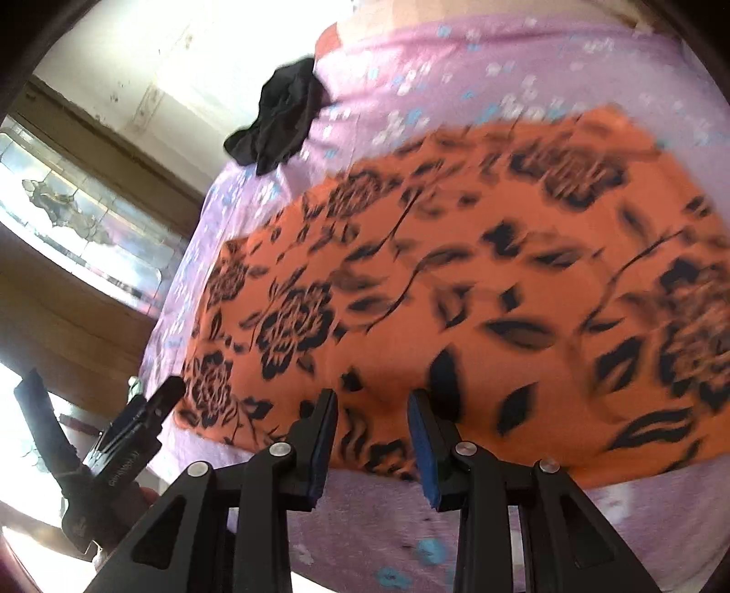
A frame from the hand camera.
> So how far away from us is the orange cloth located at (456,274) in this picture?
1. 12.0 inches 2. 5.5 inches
2
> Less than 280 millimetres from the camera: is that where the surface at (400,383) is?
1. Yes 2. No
1
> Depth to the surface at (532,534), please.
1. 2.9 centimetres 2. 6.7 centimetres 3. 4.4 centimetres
3
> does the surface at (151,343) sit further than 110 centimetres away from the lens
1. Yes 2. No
2
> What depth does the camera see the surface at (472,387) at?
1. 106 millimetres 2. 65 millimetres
1
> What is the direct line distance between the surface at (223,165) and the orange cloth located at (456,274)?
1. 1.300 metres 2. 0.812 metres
1
